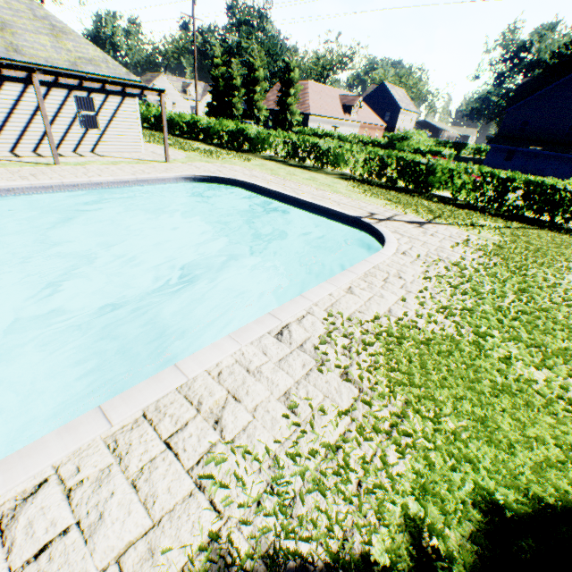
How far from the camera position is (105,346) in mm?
7086

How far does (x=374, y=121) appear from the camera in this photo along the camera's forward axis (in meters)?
54.4

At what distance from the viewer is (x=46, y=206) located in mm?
9680

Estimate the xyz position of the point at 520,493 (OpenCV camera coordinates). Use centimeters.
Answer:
(217, 192, 264)

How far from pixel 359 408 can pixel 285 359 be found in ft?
3.62

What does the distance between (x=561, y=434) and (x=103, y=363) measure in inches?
320

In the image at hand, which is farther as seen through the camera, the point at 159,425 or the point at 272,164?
the point at 272,164

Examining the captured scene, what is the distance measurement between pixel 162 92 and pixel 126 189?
5.61 m

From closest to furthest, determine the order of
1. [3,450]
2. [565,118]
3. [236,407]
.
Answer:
[236,407] < [3,450] < [565,118]

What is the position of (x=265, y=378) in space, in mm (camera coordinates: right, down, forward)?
(-249, 1146, 3543)

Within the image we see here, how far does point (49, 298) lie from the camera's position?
837 cm

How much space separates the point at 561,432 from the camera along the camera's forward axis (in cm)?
333

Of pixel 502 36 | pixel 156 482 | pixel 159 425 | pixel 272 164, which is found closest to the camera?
pixel 156 482

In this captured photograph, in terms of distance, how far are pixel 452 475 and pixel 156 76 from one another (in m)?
84.8

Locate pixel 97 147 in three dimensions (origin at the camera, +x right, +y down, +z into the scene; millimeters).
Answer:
(-9893, -7308, 15039)

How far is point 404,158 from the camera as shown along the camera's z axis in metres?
15.4

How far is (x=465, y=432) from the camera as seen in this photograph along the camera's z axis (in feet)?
10.5

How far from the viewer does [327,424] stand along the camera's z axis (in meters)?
3.11

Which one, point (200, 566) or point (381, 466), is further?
point (381, 466)

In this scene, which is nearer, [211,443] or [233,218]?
[211,443]

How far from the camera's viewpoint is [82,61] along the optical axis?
1345 centimetres

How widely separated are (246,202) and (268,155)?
1048cm

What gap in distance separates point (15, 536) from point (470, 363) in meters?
5.10
